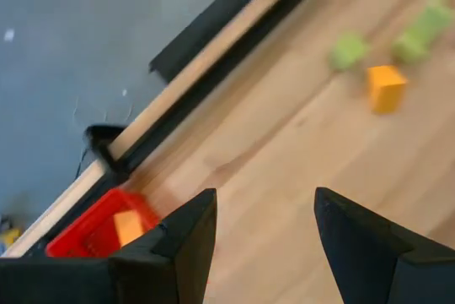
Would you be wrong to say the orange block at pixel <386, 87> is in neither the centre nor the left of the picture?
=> no
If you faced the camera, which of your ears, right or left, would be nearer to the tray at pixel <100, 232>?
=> right
